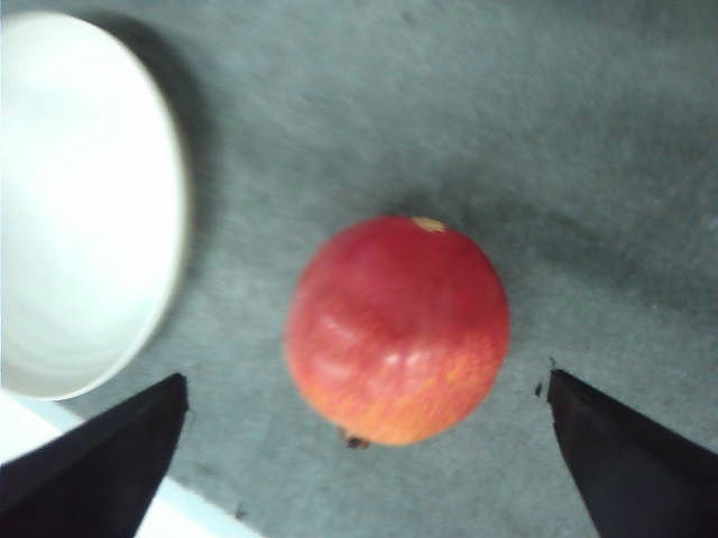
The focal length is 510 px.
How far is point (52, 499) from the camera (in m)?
0.074
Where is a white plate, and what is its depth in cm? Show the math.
Position in the image: (95, 182)
Edges: (94, 26), (94, 387)
Size in pixels = 387 - 26 = 361 px
Real size ~ 17.6 cm
Depth = focal length * real size / size in pixels = 510 * 17.6 / 361 = 24.9 cm
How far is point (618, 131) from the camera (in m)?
0.191
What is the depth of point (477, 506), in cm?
21.8
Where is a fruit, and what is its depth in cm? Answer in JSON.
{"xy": [397, 333], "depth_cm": 14.7}
